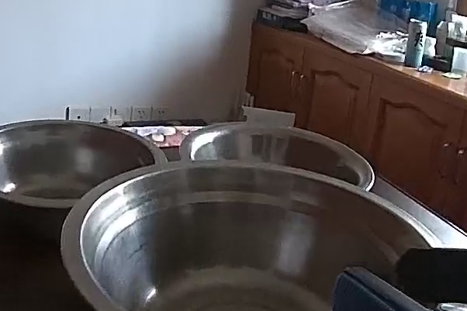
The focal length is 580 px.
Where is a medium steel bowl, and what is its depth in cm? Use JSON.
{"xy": [218, 266], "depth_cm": 29.8}
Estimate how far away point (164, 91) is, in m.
2.189
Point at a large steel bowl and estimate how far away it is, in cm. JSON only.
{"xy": [248, 143], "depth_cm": 41.3}
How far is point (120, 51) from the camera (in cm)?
208.6
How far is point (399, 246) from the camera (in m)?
0.265
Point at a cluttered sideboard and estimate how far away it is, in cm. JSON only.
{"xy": [464, 146], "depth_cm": 129.5}
